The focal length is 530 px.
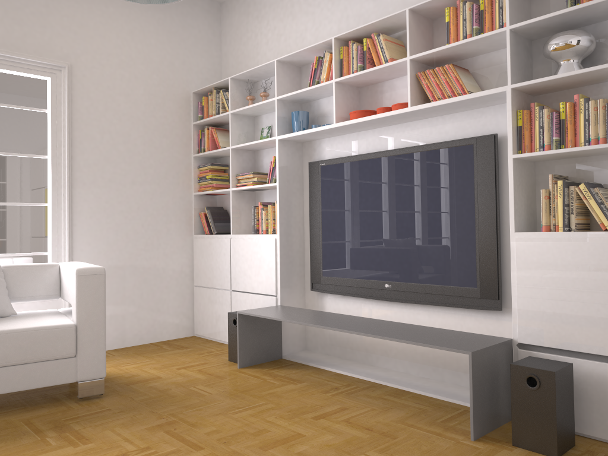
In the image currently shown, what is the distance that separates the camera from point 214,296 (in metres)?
5.03

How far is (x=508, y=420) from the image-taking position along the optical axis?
283 cm

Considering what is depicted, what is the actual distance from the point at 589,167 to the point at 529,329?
944 millimetres

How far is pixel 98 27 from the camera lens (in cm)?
475

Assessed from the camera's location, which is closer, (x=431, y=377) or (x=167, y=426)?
(x=167, y=426)

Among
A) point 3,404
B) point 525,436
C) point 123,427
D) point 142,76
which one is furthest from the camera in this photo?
point 142,76

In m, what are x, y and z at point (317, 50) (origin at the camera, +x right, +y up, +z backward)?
(0.11, 1.32, -4.18)

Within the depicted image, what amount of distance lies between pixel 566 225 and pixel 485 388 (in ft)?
3.08

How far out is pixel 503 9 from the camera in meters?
2.98

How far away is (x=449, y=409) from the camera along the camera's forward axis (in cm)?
303

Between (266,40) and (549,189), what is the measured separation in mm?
3218

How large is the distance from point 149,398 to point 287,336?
1.35m

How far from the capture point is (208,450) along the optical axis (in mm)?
2519

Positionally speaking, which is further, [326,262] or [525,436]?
[326,262]

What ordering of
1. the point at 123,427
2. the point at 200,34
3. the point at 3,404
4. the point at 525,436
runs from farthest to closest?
the point at 200,34
the point at 3,404
the point at 123,427
the point at 525,436

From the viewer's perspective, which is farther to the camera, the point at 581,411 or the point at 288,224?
the point at 288,224

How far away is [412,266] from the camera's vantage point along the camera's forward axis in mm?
3621

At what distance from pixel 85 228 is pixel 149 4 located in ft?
8.07

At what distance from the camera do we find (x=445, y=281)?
3.43m

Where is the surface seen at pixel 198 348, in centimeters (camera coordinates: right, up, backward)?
(-95, -118, -472)

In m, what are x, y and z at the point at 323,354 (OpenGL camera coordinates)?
(0.16, -1.14, -4.36)

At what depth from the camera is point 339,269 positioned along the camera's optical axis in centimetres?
412

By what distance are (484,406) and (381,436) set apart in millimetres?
544
